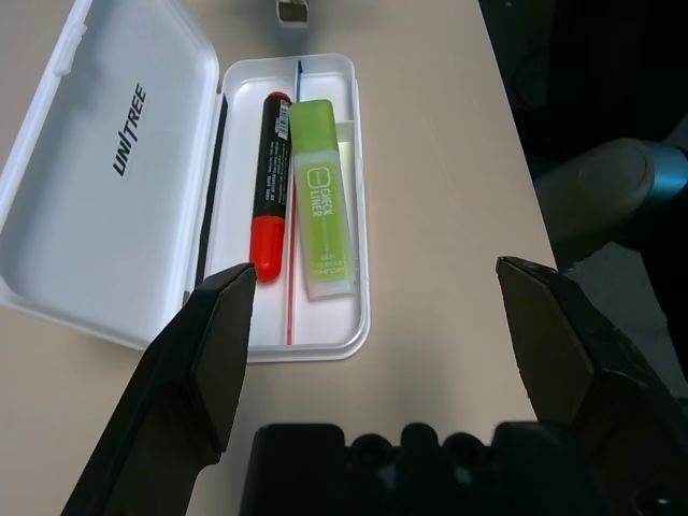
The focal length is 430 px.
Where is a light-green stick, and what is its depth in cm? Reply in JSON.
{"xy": [319, 196], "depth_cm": 22.6}
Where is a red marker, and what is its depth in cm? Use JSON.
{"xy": [270, 202], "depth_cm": 22.8}
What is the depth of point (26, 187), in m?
0.142
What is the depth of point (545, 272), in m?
0.102
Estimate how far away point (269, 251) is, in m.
0.217
